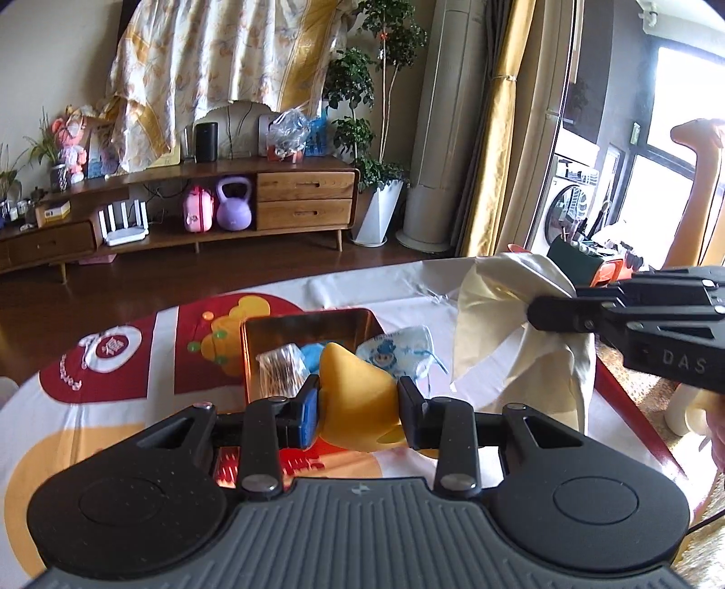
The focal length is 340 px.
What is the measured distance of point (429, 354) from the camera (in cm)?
37.7

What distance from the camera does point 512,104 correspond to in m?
1.430

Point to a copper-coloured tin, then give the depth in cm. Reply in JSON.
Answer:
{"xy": [308, 326], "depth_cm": 46.4}

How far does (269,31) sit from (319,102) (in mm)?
480

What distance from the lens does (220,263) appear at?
5.309 feet

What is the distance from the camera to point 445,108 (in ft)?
5.138

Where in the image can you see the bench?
(113, 435)

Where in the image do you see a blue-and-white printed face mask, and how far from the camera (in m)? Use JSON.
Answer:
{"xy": [394, 351], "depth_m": 0.400}

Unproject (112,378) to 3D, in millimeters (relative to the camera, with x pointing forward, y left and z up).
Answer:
(368, 339, -105)

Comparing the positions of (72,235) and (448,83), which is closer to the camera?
(72,235)

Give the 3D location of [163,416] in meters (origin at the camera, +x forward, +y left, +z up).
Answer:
(0.344, 0.236, -0.138)

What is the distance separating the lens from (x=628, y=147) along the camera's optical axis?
6.554ft

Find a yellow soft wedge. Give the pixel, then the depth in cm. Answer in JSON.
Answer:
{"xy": [358, 398], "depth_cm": 13.3}

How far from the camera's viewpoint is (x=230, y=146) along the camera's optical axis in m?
1.624

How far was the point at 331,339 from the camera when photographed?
0.482m

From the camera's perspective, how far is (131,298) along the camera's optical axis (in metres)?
1.294

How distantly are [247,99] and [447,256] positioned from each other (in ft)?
4.619

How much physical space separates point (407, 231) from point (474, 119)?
2.608ft

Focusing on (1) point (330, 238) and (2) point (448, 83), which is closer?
(2) point (448, 83)

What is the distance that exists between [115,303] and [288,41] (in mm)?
1518

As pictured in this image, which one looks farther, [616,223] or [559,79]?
[616,223]
